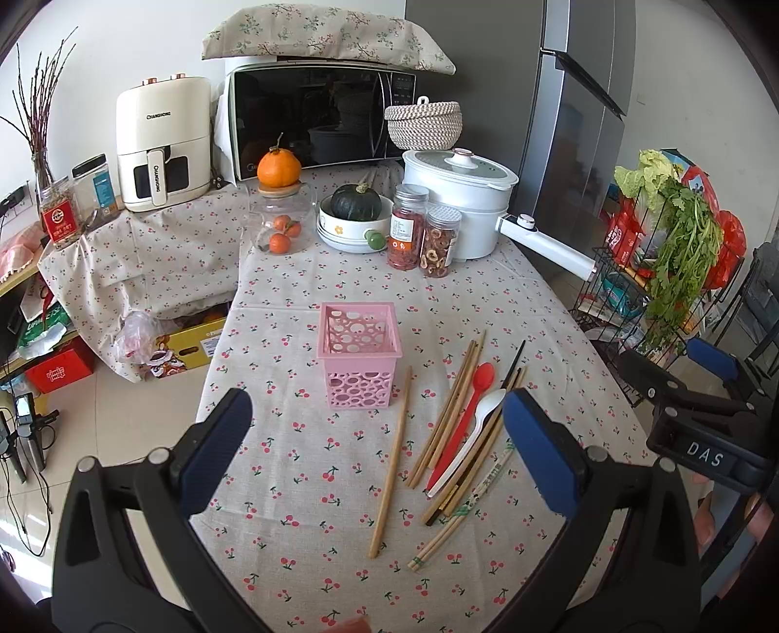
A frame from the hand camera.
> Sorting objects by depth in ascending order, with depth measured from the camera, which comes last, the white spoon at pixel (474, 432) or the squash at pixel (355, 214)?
the squash
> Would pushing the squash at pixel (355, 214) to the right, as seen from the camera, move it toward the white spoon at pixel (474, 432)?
yes
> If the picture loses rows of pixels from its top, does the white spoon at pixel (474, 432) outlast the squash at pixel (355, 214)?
yes
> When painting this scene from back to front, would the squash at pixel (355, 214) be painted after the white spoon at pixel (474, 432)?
no
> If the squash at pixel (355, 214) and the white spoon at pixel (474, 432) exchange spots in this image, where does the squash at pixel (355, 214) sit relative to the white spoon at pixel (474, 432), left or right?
right
